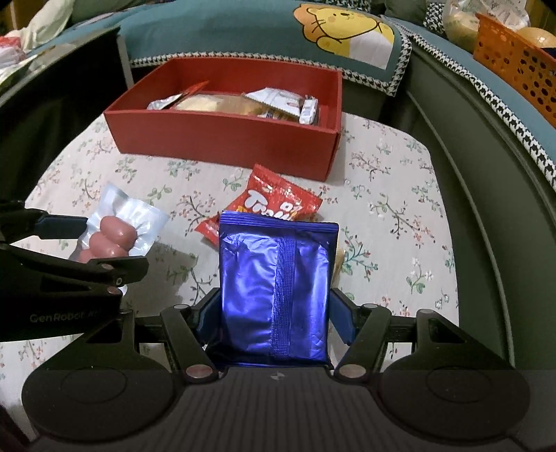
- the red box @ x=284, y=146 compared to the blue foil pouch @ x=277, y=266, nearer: blue foil pouch
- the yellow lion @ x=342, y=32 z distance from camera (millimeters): 417
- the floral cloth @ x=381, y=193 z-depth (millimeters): 282
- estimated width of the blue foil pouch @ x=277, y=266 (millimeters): 58
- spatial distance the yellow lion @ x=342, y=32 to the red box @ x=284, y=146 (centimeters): 40
